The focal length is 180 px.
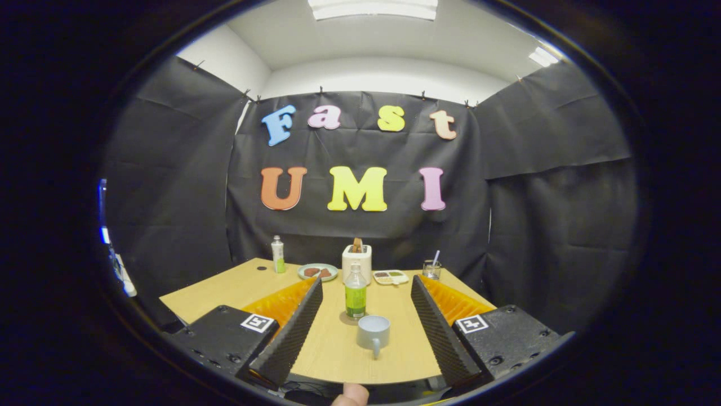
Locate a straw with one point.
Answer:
(436, 256)

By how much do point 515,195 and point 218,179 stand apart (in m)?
1.854

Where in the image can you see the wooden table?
(225,290)

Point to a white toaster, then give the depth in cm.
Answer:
[357, 258], 63.1 cm

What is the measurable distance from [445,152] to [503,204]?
0.529m

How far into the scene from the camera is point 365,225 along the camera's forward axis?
958mm

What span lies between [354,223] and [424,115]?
93.0 cm

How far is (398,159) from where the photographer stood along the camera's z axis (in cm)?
100.8

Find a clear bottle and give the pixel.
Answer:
(355, 293)

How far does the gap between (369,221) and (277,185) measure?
581mm

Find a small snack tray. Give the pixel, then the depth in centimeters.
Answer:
(391,277), 69.5 centimeters

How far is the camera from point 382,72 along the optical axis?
1068 millimetres

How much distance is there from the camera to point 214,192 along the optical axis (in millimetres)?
847

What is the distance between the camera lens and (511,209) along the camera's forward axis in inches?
32.61

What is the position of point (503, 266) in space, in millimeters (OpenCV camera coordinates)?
(865, 432, 830)

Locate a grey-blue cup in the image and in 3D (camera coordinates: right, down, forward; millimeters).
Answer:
(373, 332), at (13, 262, 250)

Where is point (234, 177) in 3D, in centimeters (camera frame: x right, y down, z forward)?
(-84.2, -21.4, 91.8)

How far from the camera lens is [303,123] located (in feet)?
3.285

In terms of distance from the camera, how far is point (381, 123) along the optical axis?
3.323ft

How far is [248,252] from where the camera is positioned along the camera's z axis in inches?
36.08
